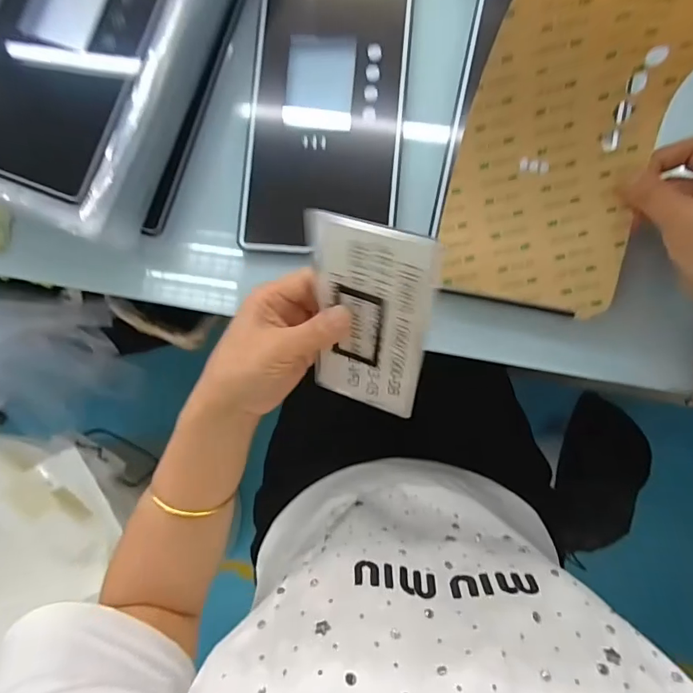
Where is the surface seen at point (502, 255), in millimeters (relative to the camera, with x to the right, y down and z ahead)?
(114, -67, 336)

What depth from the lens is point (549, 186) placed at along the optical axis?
0.33 m

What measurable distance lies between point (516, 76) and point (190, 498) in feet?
1.19

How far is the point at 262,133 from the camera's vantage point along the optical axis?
0.38 metres

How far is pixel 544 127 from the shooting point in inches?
12.52

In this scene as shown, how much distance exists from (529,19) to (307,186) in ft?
0.61

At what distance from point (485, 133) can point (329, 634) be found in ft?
1.06

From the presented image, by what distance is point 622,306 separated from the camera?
0.37m

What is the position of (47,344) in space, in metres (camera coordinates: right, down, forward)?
(-0.344, -0.002, 0.520)

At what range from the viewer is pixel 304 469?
58.8 cm

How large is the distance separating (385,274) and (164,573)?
28.2cm

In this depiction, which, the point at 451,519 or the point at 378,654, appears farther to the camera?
the point at 451,519

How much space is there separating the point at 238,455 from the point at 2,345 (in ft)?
1.04

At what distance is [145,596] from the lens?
1.110 ft

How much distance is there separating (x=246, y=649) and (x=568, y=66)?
1.276ft

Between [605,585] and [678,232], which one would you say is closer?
[678,232]

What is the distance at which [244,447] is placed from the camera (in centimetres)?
33.5

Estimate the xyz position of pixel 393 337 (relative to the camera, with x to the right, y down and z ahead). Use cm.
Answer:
(3.0, -0.6, 29.7)

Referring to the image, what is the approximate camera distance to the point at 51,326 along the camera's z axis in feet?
1.71

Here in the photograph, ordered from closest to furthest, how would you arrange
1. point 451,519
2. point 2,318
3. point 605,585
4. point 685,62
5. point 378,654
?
point 378,654
point 685,62
point 451,519
point 2,318
point 605,585

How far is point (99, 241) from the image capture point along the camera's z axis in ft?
1.11

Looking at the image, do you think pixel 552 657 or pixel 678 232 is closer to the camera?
pixel 552 657

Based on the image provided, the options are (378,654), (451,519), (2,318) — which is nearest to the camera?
(378,654)
